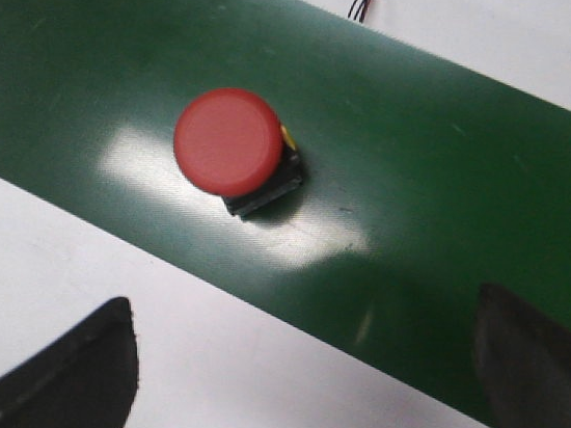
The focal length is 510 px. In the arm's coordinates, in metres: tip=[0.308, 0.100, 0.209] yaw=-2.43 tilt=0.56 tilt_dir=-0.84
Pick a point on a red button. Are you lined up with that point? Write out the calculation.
Red button: pixel (227, 135)
Going straight down, the gripper lands at: (315, 312)
Offset right in the image ≈ -0.027 m
Offset up in the image ≈ 0.061 m
Image right, in the arm's axes = (cos(yaw), sin(yaw)) = (cos(-2.43), sin(-2.43)) = (-0.757, -0.653)
Image up, in the arm's axes = (-sin(yaw), cos(yaw)) = (0.653, -0.757)
Move = offset right · image right + offset up · image up = -0.027 · (-0.757, -0.653) + 0.061 · (0.653, -0.757) = (0.060, -0.029) m
New position = tip + move = (0.308, 0.100) + (0.060, -0.029) = (0.368, 0.071) m
Distance to move = √(0.060² + (-0.029)²) = 0.067 m
Lined up (within 0.02 m)? 0.067 ≥ 0.02, so no
